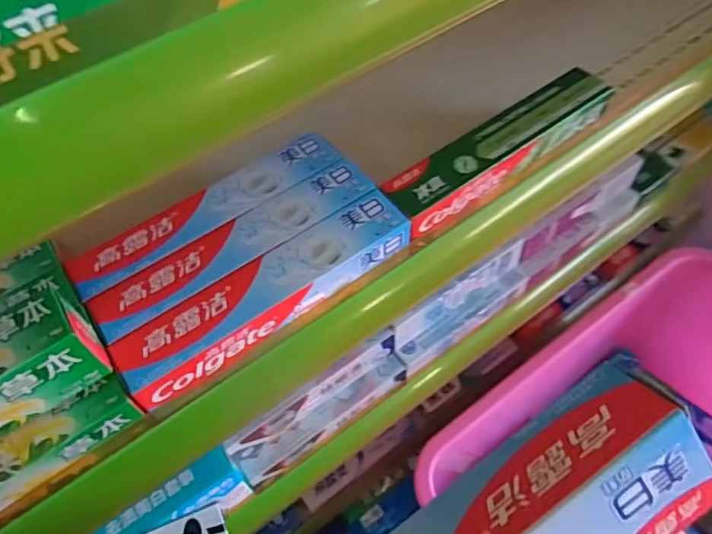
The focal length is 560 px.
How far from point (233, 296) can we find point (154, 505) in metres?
0.26

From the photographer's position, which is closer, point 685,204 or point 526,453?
point 526,453

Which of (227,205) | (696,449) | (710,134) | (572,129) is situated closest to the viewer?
(696,449)

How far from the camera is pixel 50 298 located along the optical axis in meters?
0.30

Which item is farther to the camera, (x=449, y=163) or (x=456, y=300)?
(x=456, y=300)

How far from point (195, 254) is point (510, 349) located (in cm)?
68.5

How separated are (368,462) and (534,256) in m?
0.41

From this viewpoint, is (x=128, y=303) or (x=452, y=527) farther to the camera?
(x=128, y=303)

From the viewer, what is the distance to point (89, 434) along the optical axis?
0.32 metres

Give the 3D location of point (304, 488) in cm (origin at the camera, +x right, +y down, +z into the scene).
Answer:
(-7.5, 32.2, 80.9)

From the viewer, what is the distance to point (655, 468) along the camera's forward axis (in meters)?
0.19

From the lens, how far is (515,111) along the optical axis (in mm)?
430

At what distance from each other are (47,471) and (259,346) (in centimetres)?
13.7

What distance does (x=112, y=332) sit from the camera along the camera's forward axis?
34.2 cm

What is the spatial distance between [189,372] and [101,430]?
0.06m

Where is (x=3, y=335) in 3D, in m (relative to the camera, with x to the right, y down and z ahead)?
(-0.183, 0.036, 0.290)

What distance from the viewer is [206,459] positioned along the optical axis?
0.51 meters

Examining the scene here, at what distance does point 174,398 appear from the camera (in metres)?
0.34

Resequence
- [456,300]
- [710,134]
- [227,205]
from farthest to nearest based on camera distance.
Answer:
[710,134]
[456,300]
[227,205]

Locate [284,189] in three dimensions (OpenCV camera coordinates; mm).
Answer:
(-51, -55, 398)

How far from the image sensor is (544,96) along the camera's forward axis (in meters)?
0.44

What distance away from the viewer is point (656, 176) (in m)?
0.75

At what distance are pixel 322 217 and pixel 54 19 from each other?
0.774 ft
